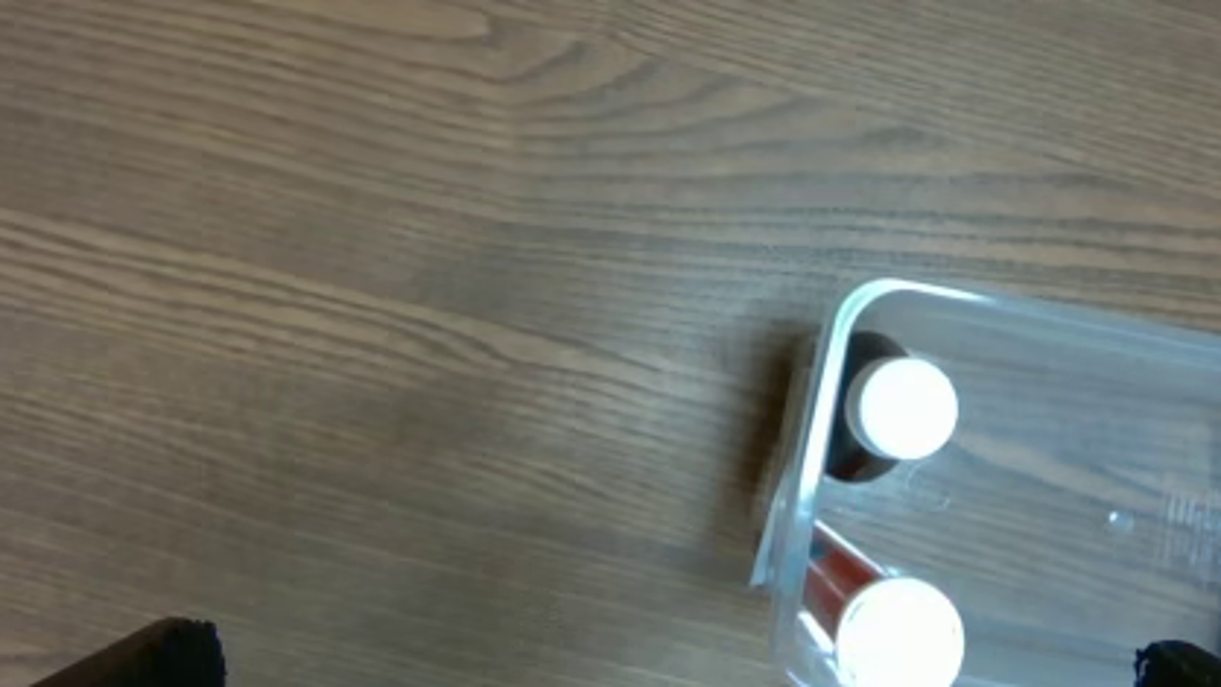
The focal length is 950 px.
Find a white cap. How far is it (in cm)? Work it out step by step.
Location: (898, 627)
Opposite edges: (836, 646), (962, 646)
Apparent size = 962 − 836 = 126 px
Physical size ≈ 3.3 cm
Distance from the camera = focal length × physical size ÷ apparent size = 950 × 3.3 ÷ 126 = 24.9 cm
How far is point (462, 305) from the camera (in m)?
0.382
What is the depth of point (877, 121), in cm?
40.1
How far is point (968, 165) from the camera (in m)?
0.403
